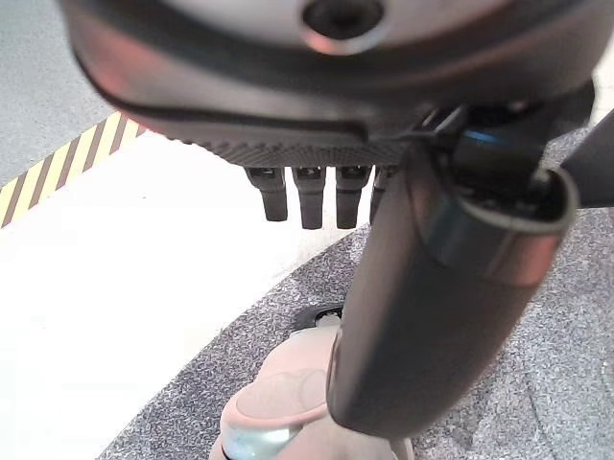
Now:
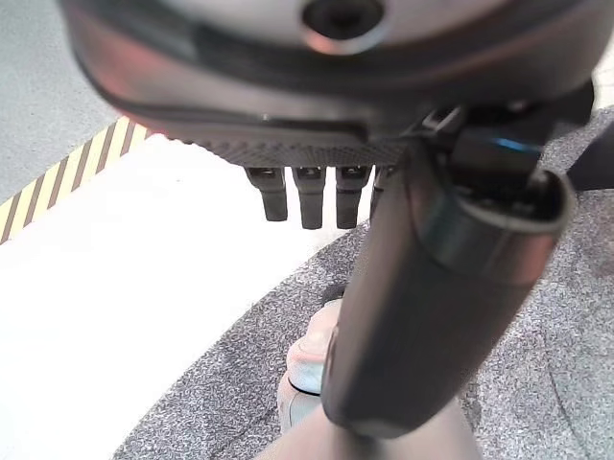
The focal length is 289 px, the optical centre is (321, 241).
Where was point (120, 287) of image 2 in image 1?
[77, 313]
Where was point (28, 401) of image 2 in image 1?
out of view
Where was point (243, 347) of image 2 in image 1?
[210, 377]
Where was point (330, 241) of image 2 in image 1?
[306, 259]
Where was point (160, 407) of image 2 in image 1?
[118, 445]
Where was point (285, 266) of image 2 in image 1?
[257, 288]
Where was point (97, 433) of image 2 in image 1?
out of view
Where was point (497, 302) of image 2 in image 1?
on the gripper
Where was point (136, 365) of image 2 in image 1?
[92, 399]
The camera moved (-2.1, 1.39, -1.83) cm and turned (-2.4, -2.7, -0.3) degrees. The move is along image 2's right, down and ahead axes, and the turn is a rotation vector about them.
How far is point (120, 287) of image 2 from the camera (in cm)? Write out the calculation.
Same point in image 1: (77, 313)
Lens distortion: small
Corrected for the turn = (77, 313) rotated by (2.4, 2.7, 0.3) degrees = (101, 297)
Disparity in x = 101 - 120 = -19 px
Pixels from centre = 101 - 321 = -220 px
Depth = (focal length * move right - pixels from centre * move ahead) / disparity = (289 * (-2.1) - (-220) * (-1.83)) / (-19) = (-606.9 - 402.6) / (-19) = -1009.5 / (-19) = 53.1 cm
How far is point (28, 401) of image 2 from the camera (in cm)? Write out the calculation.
Same point in image 1: out of view, so can't triangulate
Estimated depth ~ 49.5 cm
